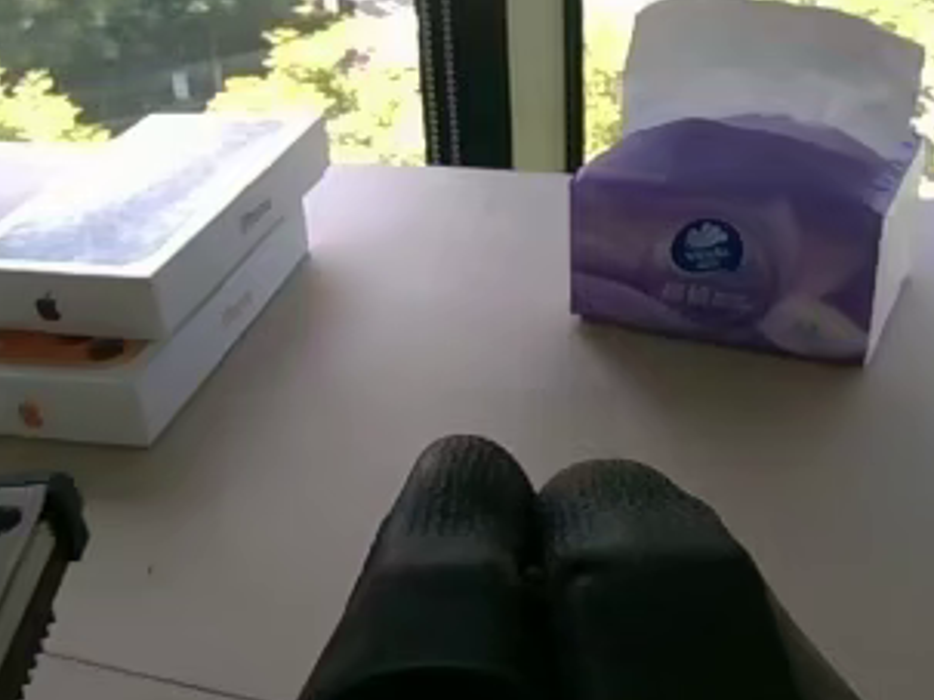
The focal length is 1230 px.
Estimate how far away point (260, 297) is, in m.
0.51
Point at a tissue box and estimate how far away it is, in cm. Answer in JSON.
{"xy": [747, 180], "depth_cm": 41.1}
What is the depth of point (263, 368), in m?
0.47
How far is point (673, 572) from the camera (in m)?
0.07
